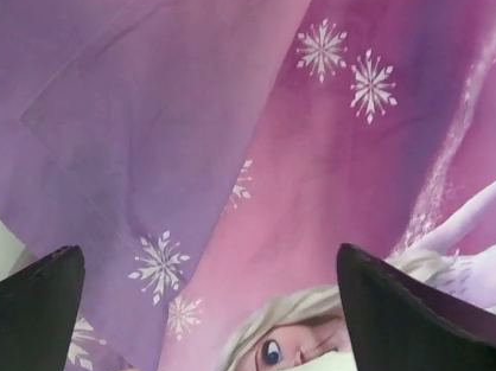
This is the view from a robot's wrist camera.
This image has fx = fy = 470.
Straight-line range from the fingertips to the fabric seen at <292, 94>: sixteen centimetres.
